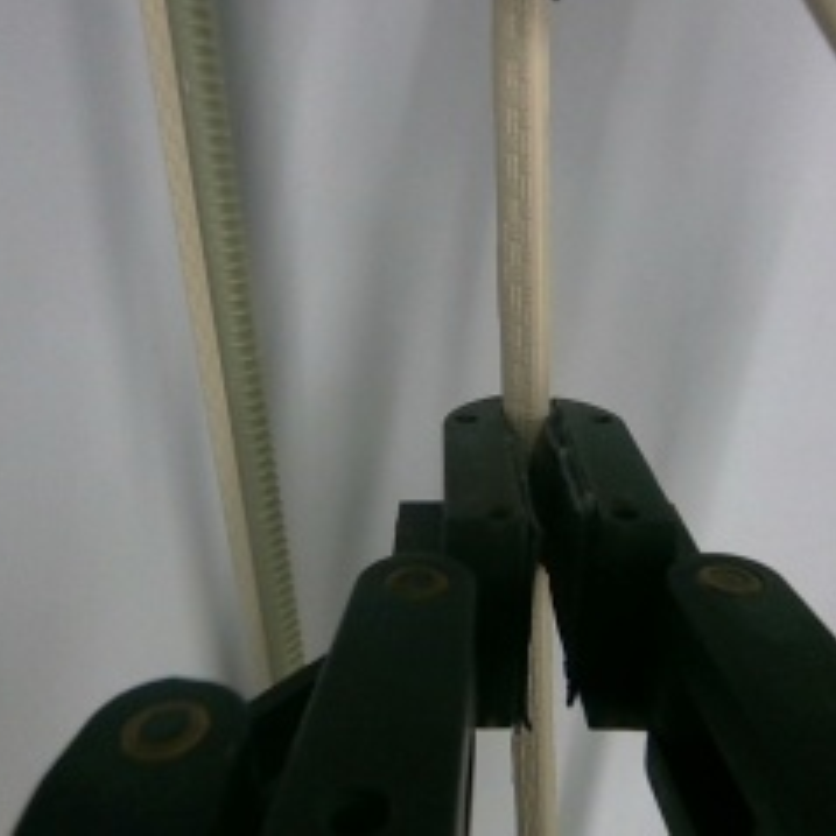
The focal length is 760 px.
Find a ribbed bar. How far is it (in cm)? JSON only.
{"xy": [218, 330], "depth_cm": 14.5}
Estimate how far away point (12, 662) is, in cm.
14.8
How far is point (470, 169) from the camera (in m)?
0.160
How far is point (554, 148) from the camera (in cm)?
16.6
